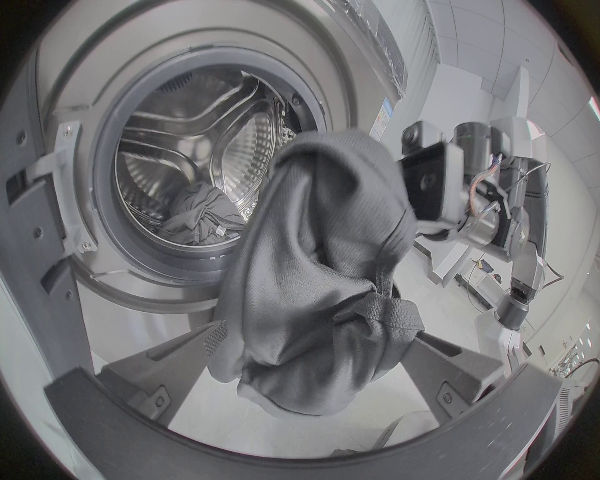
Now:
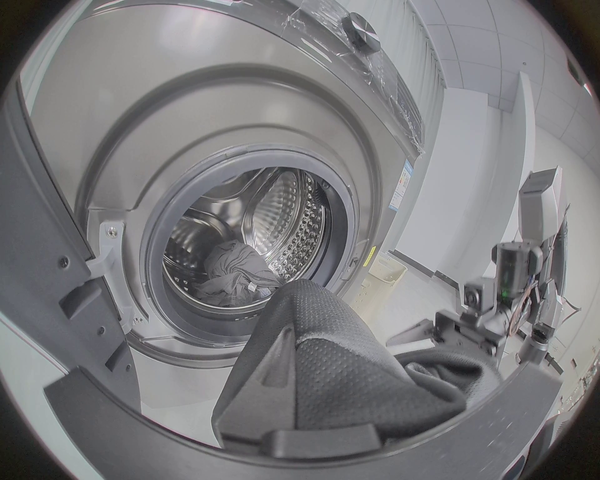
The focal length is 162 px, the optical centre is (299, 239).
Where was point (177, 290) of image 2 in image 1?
[132, 219]
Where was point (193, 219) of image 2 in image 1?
[160, 160]
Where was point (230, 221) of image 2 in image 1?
[198, 163]
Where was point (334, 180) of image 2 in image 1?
[304, 92]
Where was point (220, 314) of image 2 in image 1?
[182, 251]
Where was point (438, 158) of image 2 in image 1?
hidden
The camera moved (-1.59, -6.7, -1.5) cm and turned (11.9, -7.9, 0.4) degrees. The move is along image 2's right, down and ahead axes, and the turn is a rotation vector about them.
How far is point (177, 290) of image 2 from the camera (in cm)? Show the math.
Match in image 1: (132, 219)
Lens distortion: too large to triangulate
Depth by eye ≈ 20.8 cm
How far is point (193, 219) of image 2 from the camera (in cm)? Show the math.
Match in image 1: (160, 160)
Lens distortion: too large to triangulate
Depth by eye ≈ 37.9 cm
